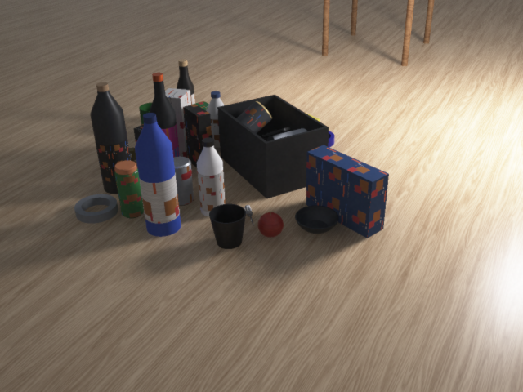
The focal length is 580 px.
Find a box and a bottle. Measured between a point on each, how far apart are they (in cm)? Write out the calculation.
Box: pixel (347, 189), depth ≈ 143.7 cm
Bottle: pixel (109, 135), depth ≈ 157.2 cm
Offset in the image plane ≈ 64.0 cm
Depth offset = 157.2 − 143.7 = 13.5 cm
Total distance = √(offset in the image plane² + depth offset²) = √(64.0² + 13.5²) = 65.4 cm
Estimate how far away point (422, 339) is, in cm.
114.5
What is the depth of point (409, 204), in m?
1.579
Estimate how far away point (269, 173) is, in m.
1.585
